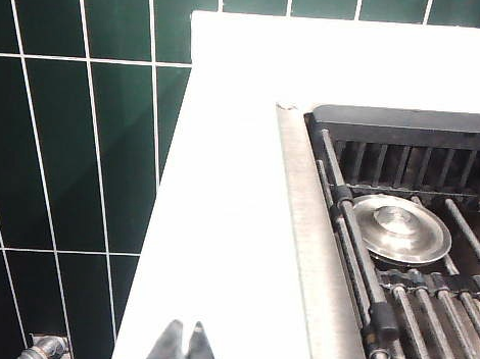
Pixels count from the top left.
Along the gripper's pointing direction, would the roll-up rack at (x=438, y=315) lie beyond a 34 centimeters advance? No
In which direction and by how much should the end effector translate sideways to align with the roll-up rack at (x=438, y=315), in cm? Right by 15.0 centimeters
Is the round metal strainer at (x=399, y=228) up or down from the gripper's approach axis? Down
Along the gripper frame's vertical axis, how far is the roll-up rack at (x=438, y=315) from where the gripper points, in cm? Down by 17.6 centimeters
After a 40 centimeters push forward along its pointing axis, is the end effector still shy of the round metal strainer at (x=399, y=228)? No
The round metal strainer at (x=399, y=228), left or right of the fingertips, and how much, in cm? Right by 14.0 centimeters
